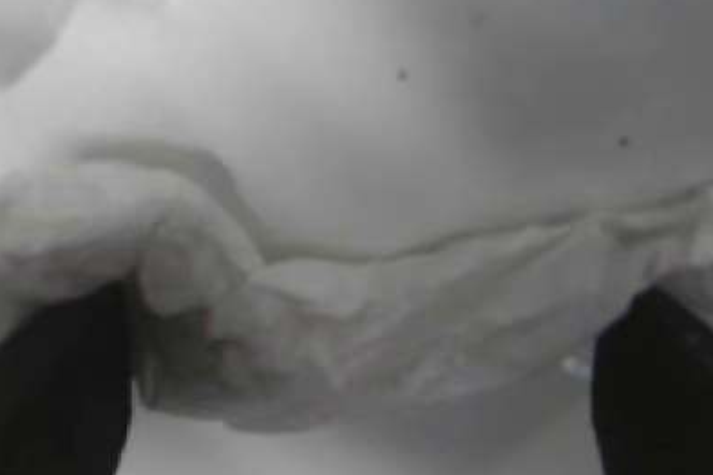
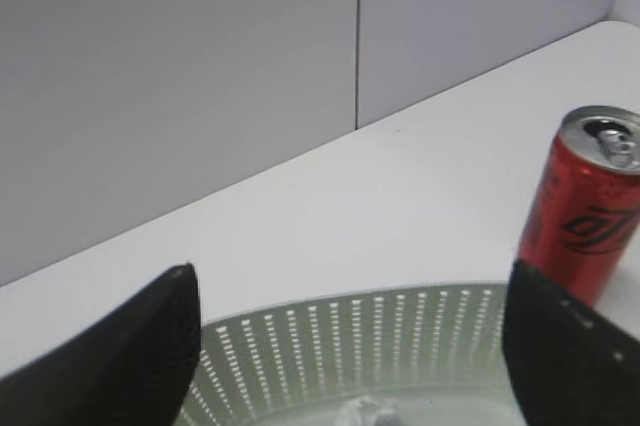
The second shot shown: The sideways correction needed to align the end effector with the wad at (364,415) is 1.0 cm to the right.
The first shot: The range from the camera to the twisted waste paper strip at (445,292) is 11.2 cm.
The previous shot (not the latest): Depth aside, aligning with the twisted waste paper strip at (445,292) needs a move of 1.1 cm to the right and 1.2 cm up.
